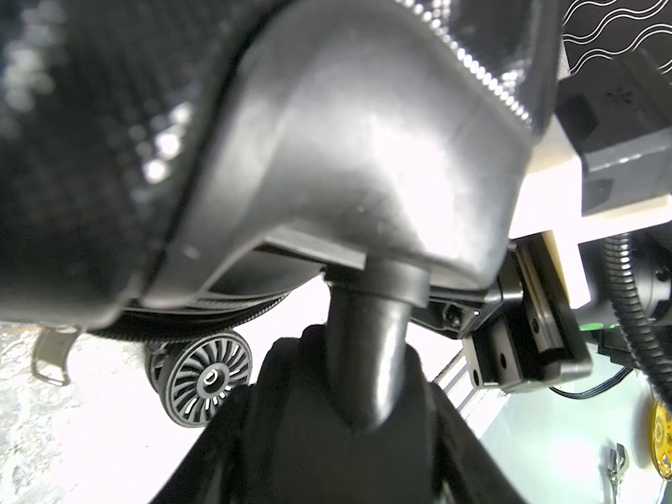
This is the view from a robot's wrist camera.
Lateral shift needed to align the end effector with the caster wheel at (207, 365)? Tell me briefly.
For the caster wheel at (207, 365): 8.6 centimetres to the left.
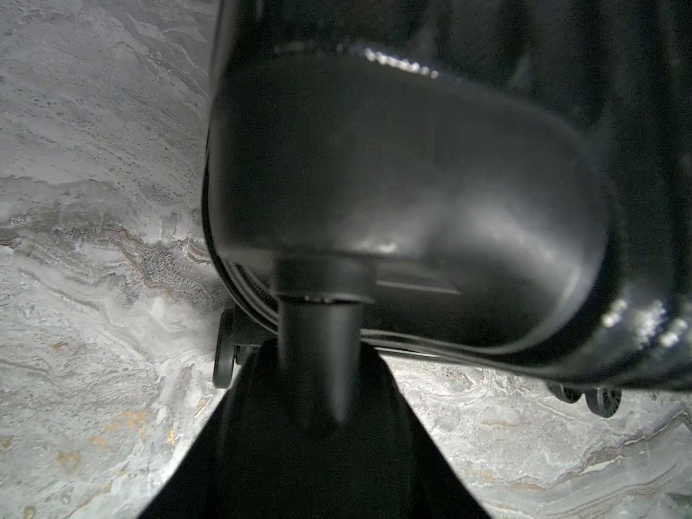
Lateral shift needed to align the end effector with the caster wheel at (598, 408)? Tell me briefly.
For the caster wheel at (598, 408): 29.4 centimetres to the right.
